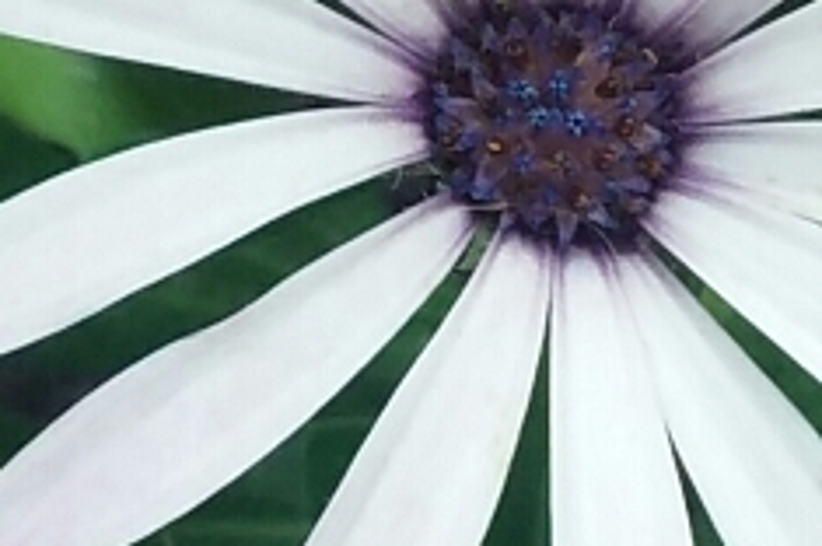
need width of the disc floret
(A) 1.1 centimeters (B) 2.2 centimeters
Answer:
(A)
